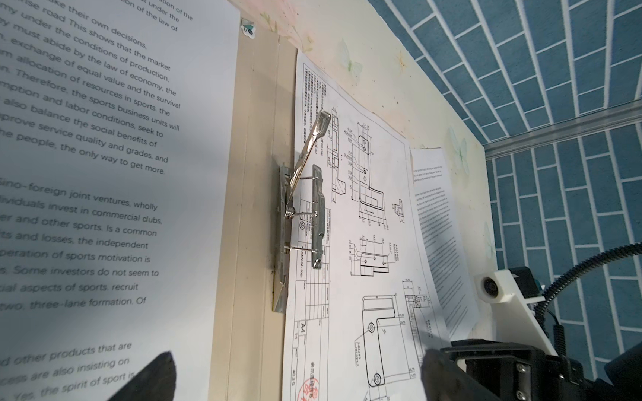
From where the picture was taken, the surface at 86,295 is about 0.101 m away.
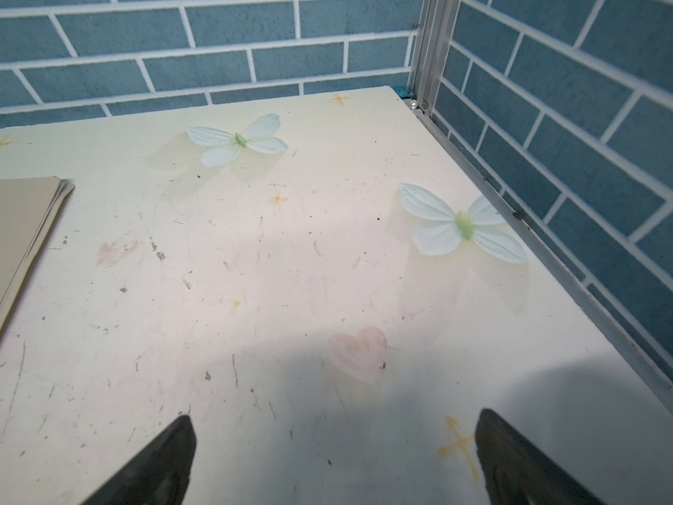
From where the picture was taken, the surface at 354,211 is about 0.245 m away.
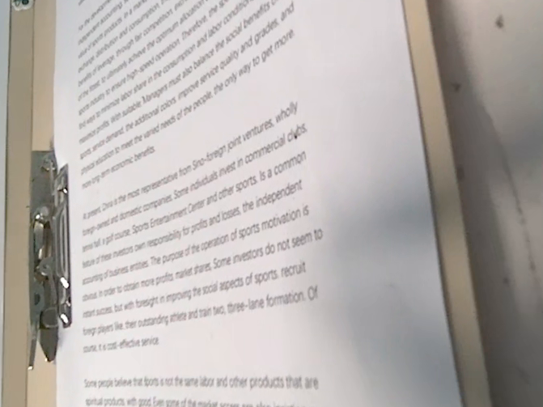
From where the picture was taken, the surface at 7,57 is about 0.276 m away.
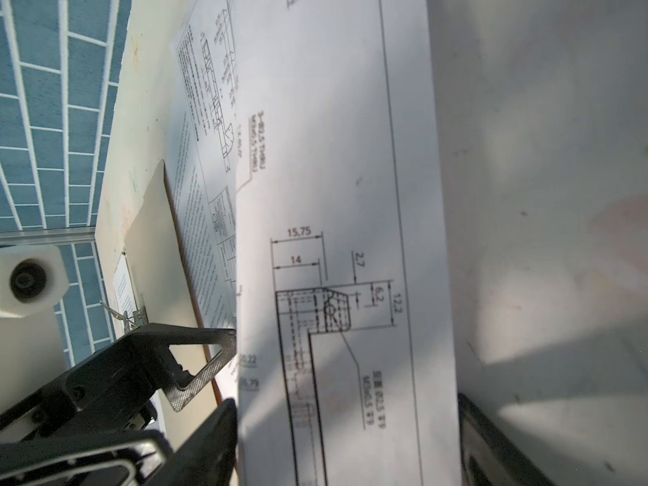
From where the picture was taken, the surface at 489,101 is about 0.074 m away.
